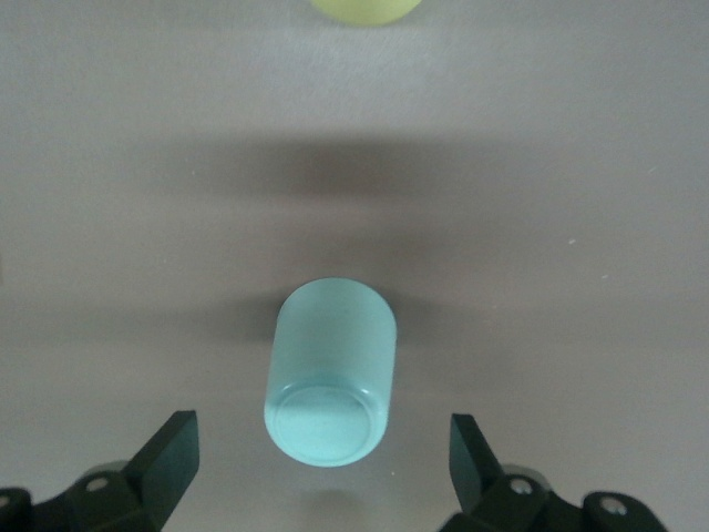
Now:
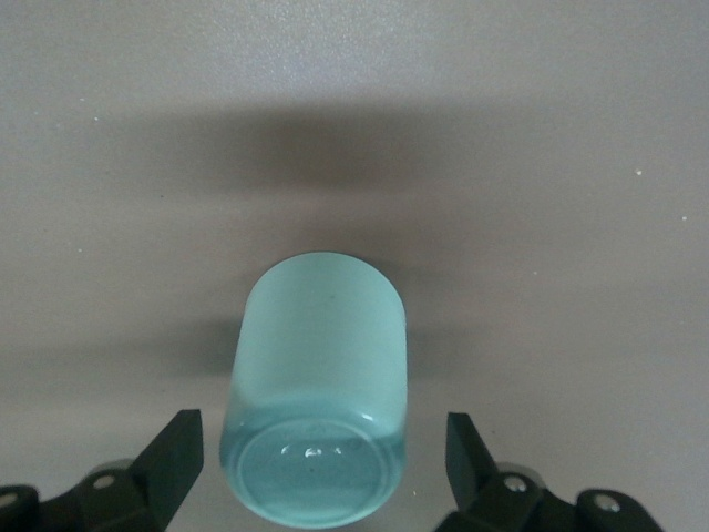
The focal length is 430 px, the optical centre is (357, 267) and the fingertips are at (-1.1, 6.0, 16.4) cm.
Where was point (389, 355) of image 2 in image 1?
[382, 354]
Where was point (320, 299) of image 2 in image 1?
[336, 312]
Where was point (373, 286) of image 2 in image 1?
[375, 306]
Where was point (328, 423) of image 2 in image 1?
[338, 391]
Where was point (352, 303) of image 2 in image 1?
[359, 317]
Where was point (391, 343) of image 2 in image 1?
[384, 346]
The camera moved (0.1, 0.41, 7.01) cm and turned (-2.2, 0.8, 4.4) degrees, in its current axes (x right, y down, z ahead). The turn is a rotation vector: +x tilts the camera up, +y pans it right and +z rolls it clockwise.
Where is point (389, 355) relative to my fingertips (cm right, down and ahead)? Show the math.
Match in image 1: (382, 354)
Lens distortion: small
Corrected for the turn = (382, 354) rotated by (2.2, -0.8, -4.4) degrees = (382, 335)
Disparity in y = 335 - 355 = -20 px
Pixels from centre = 335 - 267 = 68 px
Depth = (focal length * move down - pixels from centre * move ahead) / disparity = (430 * 0.41 - 68 * 7.01) / (-20) = (176.3 - 476.68) / (-20) = -300.38 / (-20) = 15.0 cm
Right of the camera = (x - centre x) * depth / focal length = (389 - 357) * 15.0 / 430 = 1.1 cm
Down from the camera = (y - centre y) * depth / focal length = (355 - 267) * 15.0 / 430 = 3.1 cm
From the fingertips = (right, down, depth) - fingertips = (1.1, 3.1, 15.0) - (-1.1, 6.0, 16.4) = (2.2, -2.9, -1.4) cm
Between the fingers? no
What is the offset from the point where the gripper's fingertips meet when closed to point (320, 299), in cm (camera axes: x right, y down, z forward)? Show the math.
Match in image 1: (336, 312)
Lens distortion: small
Corrected for the turn = (336, 312) rotated by (2.2, -0.8, -4.4) degrees = (333, 297)
Disparity in x = 333 - 320 = 13 px
Pixels from centre = 333 - 357 = -24 px
Depth = (focal length * move right - pixels from centre * move ahead) / disparity = (430 * 0.1 - (-24) * 7.01) / 13 = (43 - (-168.24)) / 13 = 211.24 / 13 = 16.2 cm
Right of the camera = (x - centre x) * depth / focal length = (320 - 357) * 16.2 / 430 = -1.4 cm
Down from the camera = (y - centre y) * depth / focal length = (299 - 267) * 16.2 / 430 = 1.2 cm
From the fingertips = (right, down, depth) - fingertips = (-1.4, 1.2, 16.2) - (-1.1, 6.0, 16.4) = (-0.3, -4.8, -0.2) cm
Between the fingers? no
